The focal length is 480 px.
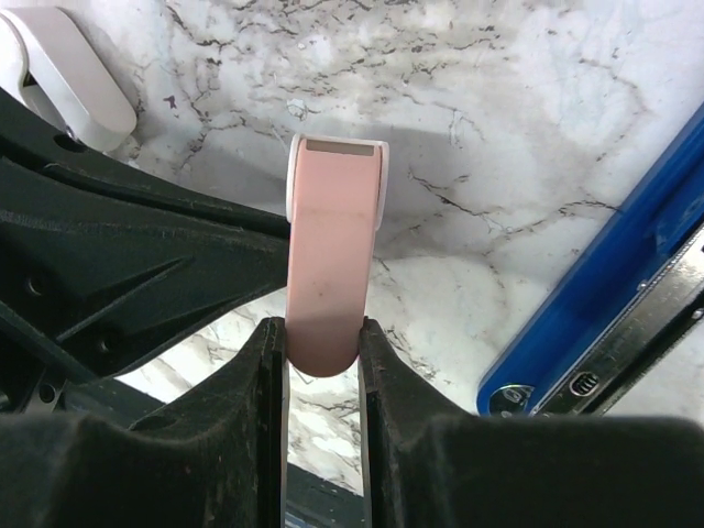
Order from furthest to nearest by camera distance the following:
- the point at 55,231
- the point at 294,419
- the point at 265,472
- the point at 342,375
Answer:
the point at 294,419 → the point at 342,375 → the point at 55,231 → the point at 265,472

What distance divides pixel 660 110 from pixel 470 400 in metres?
0.129

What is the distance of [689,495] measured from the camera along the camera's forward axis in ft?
0.099

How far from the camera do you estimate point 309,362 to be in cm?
13.5

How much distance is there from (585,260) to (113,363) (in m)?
0.155

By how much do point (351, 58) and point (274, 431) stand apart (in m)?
0.117

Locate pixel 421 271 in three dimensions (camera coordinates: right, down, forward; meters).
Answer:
(0.027, 0.003, 0.183)

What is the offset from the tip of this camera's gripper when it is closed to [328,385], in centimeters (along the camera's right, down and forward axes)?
(-0.4, 4.2, 9.1)

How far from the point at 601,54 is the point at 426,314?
0.347 feet

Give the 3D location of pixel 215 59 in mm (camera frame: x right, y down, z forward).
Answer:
(-52, -77, 179)

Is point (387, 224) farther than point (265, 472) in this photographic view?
Yes

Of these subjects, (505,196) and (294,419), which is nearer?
(505,196)

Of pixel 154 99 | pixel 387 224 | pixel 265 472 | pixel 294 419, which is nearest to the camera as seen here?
pixel 265 472

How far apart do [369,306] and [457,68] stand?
100 mm

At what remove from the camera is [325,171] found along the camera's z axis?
4.93 inches

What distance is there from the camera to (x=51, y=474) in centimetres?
3.3

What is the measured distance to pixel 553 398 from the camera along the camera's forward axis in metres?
0.149

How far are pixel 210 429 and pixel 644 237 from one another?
0.125 meters

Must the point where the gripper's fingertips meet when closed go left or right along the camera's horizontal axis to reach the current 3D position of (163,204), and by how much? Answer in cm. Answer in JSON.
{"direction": "left", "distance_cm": 4.9}

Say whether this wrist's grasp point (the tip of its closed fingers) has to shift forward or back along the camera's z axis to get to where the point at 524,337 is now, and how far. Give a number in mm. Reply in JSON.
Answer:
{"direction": "forward", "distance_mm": 22}

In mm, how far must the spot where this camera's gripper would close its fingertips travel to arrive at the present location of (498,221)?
67

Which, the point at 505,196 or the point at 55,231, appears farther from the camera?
the point at 505,196

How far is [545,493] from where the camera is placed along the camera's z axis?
3.0 centimetres

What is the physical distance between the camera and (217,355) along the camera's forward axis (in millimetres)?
273

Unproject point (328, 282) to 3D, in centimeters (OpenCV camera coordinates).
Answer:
(-0.6, 0.5, 12.9)

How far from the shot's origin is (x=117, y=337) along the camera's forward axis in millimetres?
159

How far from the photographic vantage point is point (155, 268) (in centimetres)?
14.6
